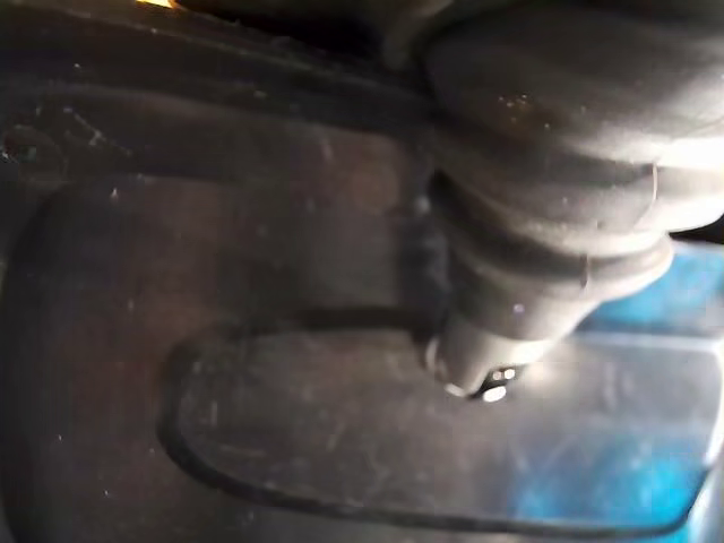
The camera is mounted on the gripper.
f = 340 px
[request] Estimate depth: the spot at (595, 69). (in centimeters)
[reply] 10.7 cm.
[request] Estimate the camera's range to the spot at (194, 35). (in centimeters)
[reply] 8.8 cm.
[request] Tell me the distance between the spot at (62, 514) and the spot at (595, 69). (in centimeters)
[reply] 25.3 cm.
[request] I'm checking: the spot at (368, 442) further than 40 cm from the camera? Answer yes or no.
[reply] No.
